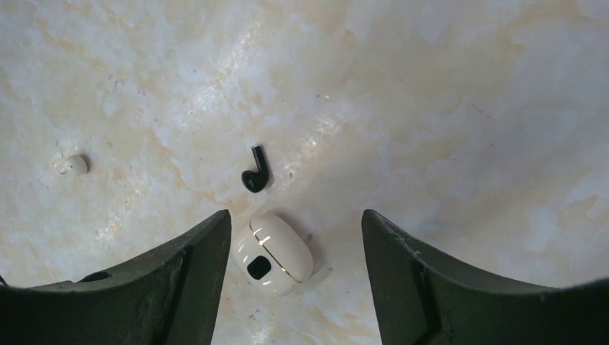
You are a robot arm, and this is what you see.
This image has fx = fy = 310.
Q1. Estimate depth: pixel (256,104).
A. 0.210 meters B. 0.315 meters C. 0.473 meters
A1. A

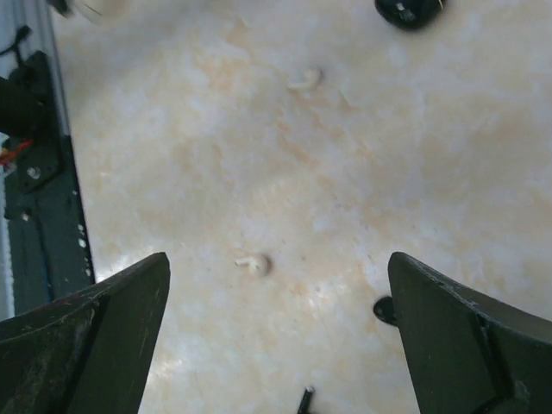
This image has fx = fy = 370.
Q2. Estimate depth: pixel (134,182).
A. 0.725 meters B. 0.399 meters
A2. B

